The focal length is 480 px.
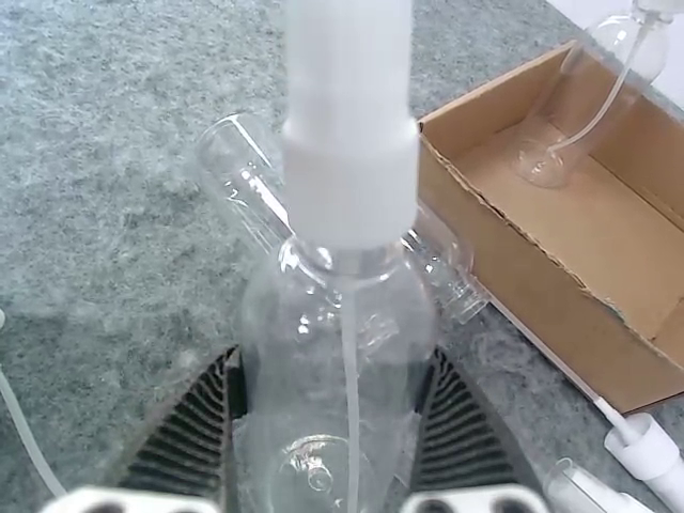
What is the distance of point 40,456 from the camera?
0.547 feet

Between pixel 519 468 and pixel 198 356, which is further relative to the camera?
pixel 198 356

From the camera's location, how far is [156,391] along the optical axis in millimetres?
187

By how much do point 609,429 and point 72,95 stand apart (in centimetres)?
31.1

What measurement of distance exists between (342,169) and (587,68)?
24.4 cm

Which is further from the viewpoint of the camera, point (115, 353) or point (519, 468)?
point (115, 353)

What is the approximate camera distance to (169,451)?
9.0 cm

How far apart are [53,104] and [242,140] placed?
0.094 m

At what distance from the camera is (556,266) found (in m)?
0.201

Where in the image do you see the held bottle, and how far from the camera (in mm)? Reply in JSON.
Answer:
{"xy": [342, 310], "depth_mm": 98}

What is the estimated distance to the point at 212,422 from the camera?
0.326 ft

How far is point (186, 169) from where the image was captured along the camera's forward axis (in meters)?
0.242

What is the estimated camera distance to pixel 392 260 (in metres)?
0.094

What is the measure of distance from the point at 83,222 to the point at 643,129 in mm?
309

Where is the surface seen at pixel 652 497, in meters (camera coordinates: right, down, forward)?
(0.133, 0.107, 0.213)

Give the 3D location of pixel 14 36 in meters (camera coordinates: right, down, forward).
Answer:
(-0.185, -0.121, 0.261)

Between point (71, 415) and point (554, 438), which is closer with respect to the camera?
point (71, 415)

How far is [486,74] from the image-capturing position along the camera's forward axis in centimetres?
34.6
